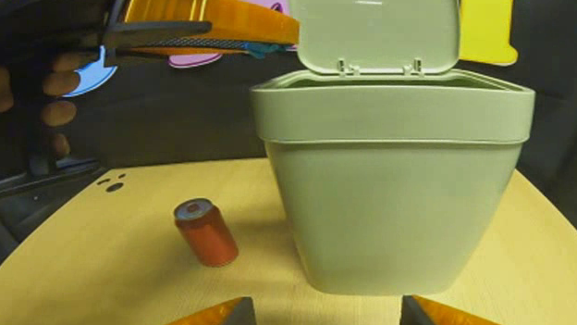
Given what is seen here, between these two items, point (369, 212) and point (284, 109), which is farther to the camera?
point (369, 212)

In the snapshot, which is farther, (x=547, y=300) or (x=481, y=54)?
(x=481, y=54)

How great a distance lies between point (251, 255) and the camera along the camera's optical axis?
0.45 metres

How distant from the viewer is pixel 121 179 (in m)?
0.84

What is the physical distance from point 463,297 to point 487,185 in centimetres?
20.4

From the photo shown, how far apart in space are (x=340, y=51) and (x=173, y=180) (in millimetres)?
612

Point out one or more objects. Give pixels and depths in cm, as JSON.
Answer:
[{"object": "red can", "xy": [205, 231], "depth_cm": 39.4}, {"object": "bin", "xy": [392, 180], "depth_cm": 20.5}]

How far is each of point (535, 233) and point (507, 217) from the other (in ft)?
0.22

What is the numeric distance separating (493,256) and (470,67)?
418 mm

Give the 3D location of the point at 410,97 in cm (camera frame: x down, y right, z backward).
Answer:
(-4.6, 7.2, -16.2)

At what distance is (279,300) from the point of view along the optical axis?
1.144 ft

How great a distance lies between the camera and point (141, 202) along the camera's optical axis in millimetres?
676

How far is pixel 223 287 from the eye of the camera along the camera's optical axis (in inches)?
15.22

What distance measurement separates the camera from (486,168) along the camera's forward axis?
175mm

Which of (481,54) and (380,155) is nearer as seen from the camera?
(380,155)

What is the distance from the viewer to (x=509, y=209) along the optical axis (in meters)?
0.41

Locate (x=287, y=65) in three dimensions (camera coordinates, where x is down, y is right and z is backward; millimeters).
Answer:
(-221, -7, -557)

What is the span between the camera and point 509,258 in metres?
0.31
